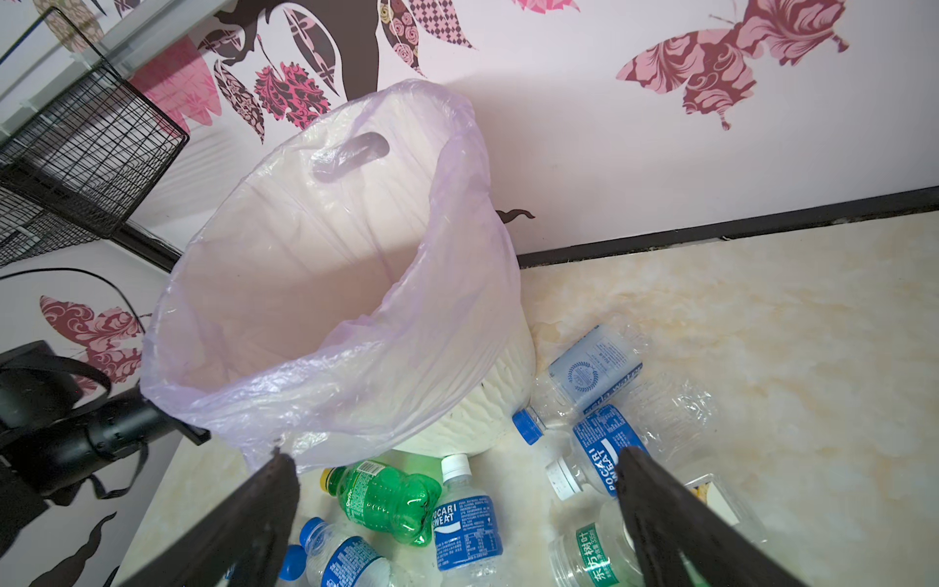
Operator: Turn this photo 90° to the right: does the green bottle at column 386, row 498 end up below or above the blue-capped bottle at column 594, row 370?
Robot: Above
Operator: In the camera image, the green bottle at column 386, row 498 is absent from which side of the blue-capped bottle at column 594, row 370: left or right?
Robot: Right
